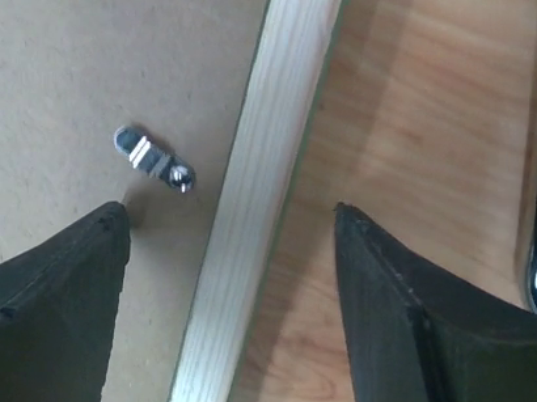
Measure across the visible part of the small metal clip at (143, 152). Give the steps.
Physical span ≈ 2.5 cm
Endpoints: (117, 132), (191, 189)
Span in the image = sqrt((191 - 117)^2 + (189 - 132)^2) = 93 px
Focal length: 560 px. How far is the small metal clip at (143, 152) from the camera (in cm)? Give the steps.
Depth = focal length * physical span / span in the image = 560 * 2.5 / 93 = 15.1 cm
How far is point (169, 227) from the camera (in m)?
0.156
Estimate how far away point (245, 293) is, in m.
0.156
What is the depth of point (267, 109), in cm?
14.1
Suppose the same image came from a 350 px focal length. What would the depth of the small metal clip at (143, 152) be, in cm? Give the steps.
Depth = focal length * physical span / span in the image = 350 * 2.5 / 93 = 9.4 cm
